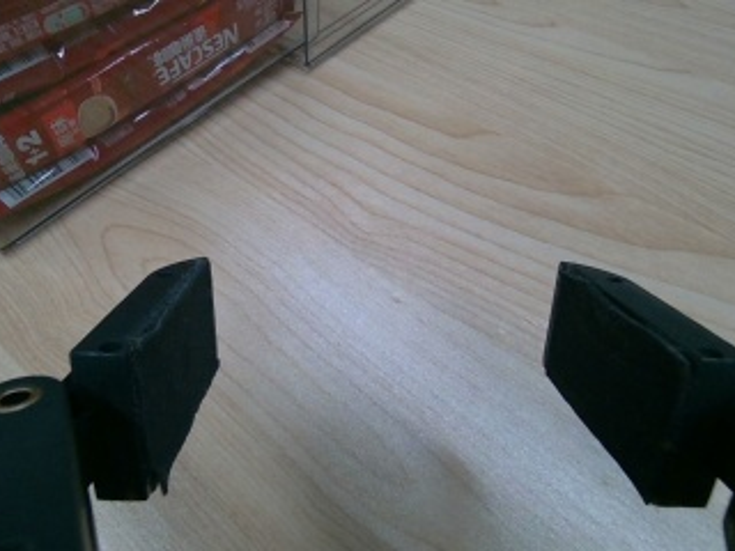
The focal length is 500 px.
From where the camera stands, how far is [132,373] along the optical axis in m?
0.06

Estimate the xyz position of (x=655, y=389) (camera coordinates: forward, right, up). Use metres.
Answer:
(0.073, 0.041, -0.016)

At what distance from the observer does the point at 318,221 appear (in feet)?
0.56

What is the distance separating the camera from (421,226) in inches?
6.78

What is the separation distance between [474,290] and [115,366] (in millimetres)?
116

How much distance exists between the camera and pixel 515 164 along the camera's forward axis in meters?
0.19

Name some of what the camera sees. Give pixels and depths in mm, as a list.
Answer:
- sachets [70,92]: 145 mm

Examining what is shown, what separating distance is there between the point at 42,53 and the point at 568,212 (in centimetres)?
17.3

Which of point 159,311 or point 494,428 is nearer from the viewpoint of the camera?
point 159,311

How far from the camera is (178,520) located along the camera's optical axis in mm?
115

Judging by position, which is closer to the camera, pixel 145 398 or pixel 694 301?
pixel 145 398

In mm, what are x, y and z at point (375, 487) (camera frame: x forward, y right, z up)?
(123, 2, -52)

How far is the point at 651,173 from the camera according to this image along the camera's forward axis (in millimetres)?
195

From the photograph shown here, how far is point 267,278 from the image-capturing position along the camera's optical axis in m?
0.16

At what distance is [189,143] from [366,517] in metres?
0.15

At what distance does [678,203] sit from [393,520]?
152 millimetres

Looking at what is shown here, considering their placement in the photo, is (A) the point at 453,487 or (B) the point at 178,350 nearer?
(B) the point at 178,350

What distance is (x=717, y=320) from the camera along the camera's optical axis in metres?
0.16
